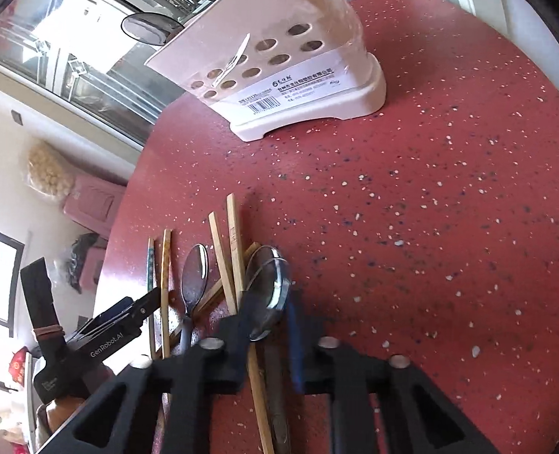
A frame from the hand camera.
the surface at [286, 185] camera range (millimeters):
193
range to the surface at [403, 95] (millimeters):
158
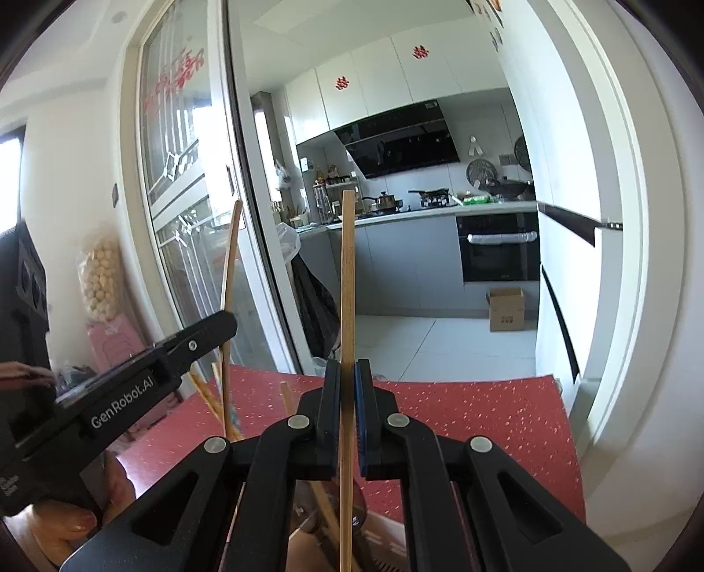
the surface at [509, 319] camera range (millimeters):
1427
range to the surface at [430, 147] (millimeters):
1798
